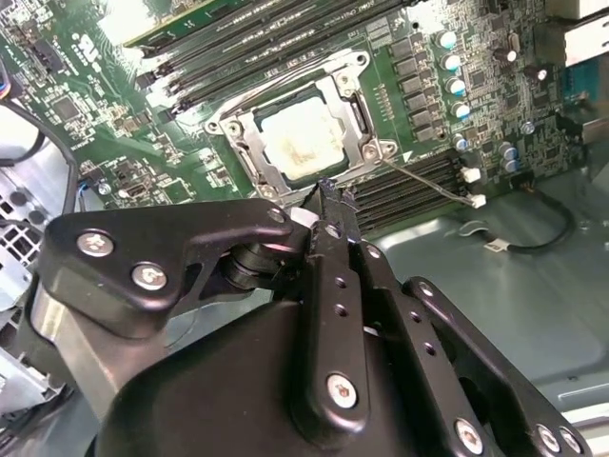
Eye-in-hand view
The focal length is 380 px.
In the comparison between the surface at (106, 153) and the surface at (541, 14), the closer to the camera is the surface at (541, 14).
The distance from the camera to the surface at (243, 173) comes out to 24.4 cm.
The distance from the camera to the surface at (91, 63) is 20.7 cm.
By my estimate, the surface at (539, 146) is 23.6 cm from the camera.
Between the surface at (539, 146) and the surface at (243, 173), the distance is 18.8 cm.
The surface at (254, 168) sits 23.6 cm from the camera.
